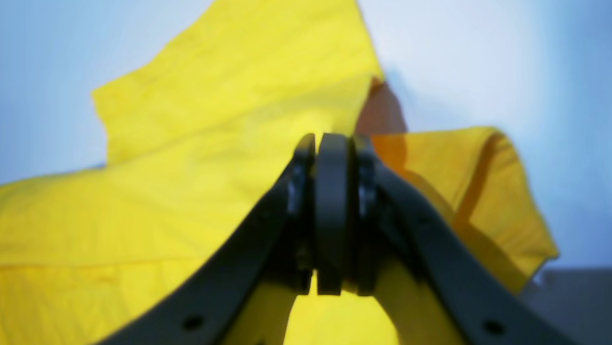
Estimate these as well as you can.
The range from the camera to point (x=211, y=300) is 6.4 centimetres.
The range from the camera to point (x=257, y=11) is 22.8 centimetres.
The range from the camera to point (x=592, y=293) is 12.8 centimetres.
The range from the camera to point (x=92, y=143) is 30.4 centimetres.
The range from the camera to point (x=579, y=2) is 14.2 centimetres.
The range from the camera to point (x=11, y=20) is 40.1 centimetres.
